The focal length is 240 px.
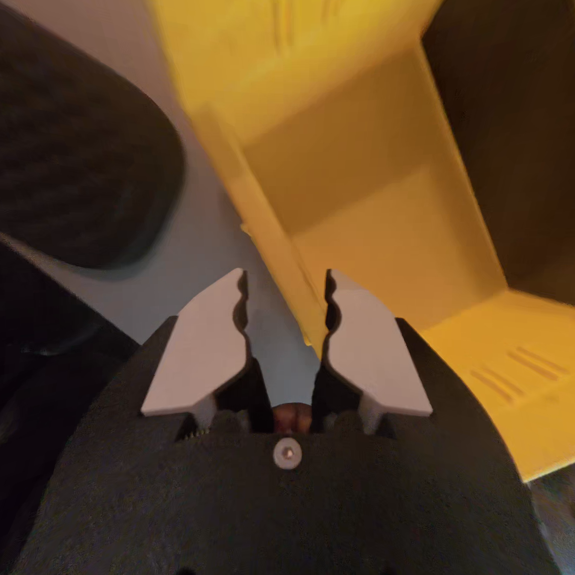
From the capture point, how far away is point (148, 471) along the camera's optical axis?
0.154 feet

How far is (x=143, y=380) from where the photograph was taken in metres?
0.07

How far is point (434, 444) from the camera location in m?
0.06

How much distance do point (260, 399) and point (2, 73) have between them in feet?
0.86

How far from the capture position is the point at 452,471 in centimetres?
5.1

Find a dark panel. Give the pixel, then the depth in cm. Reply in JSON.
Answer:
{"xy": [510, 140], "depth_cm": 13.5}

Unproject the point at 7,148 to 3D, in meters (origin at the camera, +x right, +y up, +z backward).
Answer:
(-0.170, 0.084, -0.146)

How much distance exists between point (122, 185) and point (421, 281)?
0.22 metres

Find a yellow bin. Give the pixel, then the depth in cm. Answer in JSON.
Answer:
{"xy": [358, 202], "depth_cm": 17.2}

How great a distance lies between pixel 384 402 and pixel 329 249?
0.13 metres

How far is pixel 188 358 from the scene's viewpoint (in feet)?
0.25

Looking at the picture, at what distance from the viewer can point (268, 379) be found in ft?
0.64

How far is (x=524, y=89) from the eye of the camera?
119mm

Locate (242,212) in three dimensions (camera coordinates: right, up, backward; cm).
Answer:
(-2.3, 3.8, -12.4)

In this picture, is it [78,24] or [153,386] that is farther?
[78,24]

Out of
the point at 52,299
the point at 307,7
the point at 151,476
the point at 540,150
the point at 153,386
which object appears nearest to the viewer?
the point at 151,476

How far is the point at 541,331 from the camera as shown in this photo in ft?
0.47

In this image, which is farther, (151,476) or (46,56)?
(46,56)

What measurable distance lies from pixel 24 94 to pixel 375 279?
248 mm
